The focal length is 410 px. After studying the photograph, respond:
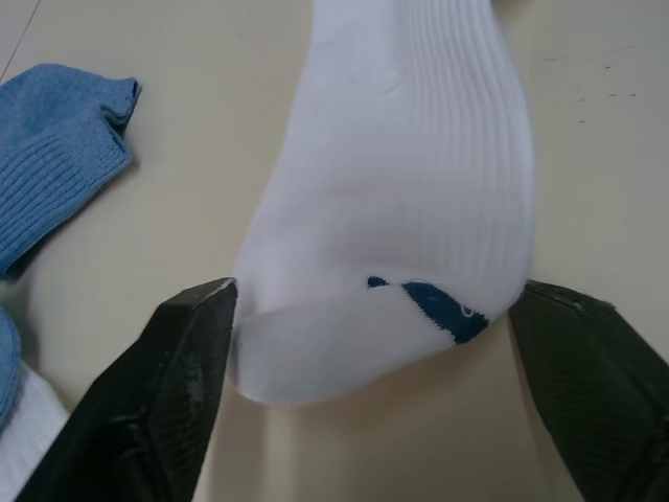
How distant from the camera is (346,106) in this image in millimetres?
136

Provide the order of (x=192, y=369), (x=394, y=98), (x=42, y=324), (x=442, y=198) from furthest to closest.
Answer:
(x=42, y=324) → (x=394, y=98) → (x=442, y=198) → (x=192, y=369)

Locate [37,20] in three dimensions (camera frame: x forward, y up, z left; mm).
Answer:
(297, 169, 218)

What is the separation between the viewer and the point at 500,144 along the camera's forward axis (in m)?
0.10

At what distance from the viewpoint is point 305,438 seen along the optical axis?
0.336ft

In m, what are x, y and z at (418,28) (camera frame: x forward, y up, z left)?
(0.137, 0.075, -0.028)

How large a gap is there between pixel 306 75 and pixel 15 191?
133mm

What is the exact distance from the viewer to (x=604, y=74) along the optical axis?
0.389ft

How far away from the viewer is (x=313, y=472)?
0.10m

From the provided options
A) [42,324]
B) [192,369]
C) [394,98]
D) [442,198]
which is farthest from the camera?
[42,324]

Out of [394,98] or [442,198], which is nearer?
[442,198]

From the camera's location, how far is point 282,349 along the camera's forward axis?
98 mm

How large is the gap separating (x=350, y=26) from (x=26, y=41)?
0.864 ft

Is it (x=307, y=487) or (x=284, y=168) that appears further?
(x=284, y=168)

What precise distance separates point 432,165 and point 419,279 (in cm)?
3.3

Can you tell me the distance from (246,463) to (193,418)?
48 mm

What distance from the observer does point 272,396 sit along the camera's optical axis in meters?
0.10

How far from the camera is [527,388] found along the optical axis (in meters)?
0.09

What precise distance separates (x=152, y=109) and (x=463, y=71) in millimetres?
152

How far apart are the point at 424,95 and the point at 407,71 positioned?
15 millimetres

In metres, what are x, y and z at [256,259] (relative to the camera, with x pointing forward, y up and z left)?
(0.118, -0.003, 0.022)

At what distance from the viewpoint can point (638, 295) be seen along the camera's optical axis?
90mm
